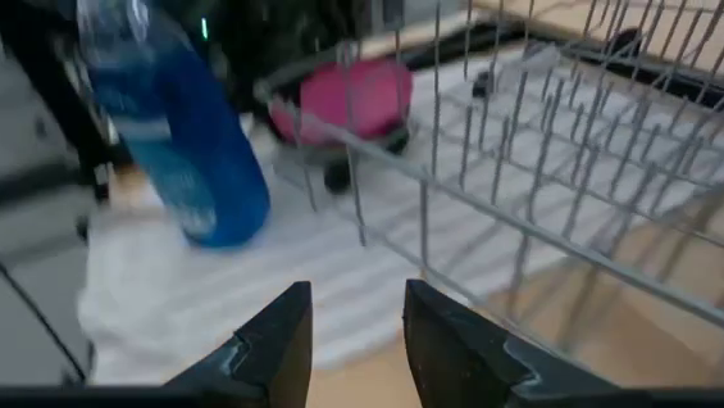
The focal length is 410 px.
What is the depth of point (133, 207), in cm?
50.5
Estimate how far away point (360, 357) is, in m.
0.327
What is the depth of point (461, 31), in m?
0.759
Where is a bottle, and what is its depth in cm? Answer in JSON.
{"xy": [154, 85], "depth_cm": 32.9}
